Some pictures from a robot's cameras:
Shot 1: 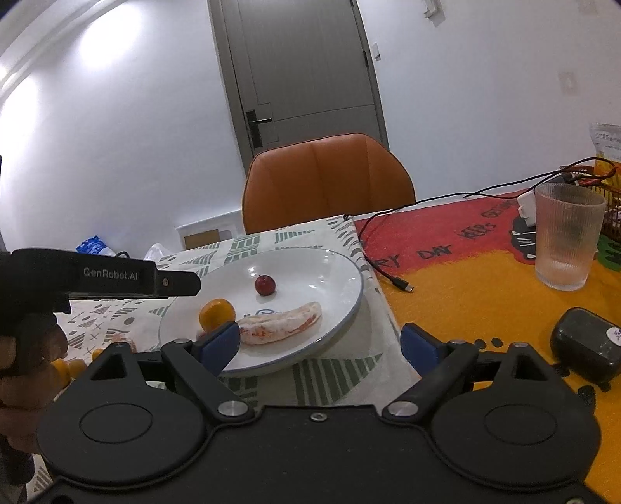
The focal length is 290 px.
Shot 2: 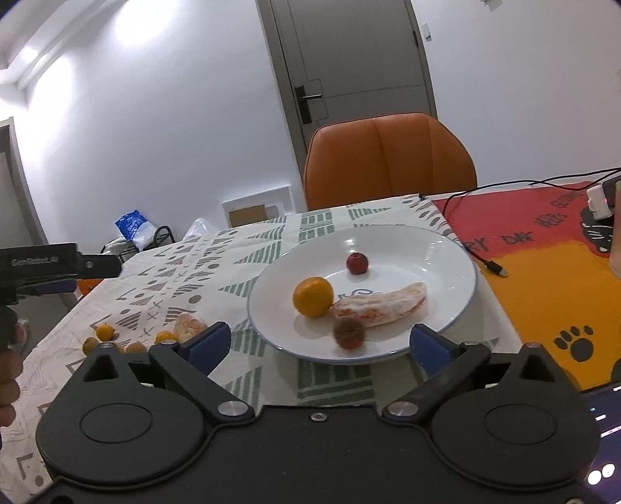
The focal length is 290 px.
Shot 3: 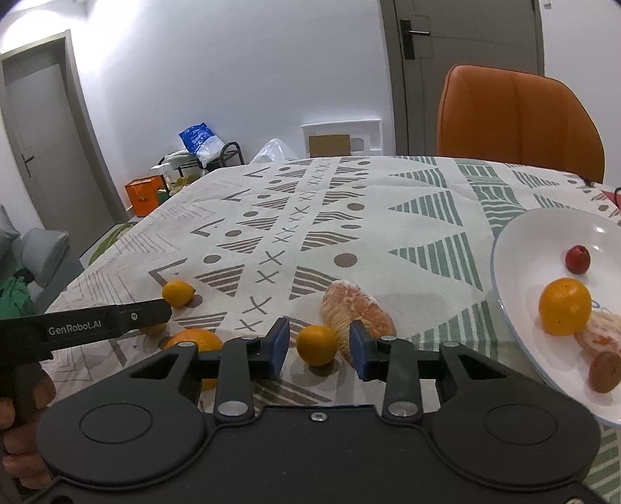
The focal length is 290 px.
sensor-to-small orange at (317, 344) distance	0.161m
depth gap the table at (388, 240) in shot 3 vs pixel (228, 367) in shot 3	0.175m
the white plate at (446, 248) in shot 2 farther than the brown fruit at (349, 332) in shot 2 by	0.051m
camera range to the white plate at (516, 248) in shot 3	0.179m
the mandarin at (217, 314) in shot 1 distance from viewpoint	0.265m
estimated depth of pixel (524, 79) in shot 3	0.484m
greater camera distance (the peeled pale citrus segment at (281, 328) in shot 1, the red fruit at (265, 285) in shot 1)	the red fruit
